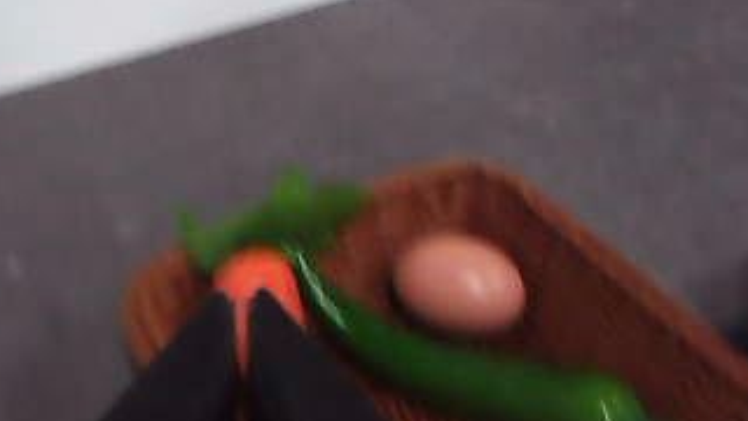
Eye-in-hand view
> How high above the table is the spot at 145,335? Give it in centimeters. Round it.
It's 7 centimeters up.
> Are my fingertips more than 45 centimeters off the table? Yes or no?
No
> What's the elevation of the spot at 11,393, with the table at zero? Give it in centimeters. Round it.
Its height is 0 centimeters.
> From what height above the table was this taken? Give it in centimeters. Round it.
The camera is at 37 centimeters.
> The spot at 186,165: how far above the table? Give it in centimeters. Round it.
Its height is 0 centimeters.
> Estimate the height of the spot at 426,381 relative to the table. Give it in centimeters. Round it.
Its height is 4 centimeters.
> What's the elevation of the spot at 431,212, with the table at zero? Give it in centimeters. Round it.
Its height is 5 centimeters.
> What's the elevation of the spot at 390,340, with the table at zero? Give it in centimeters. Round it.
It's 4 centimeters up.
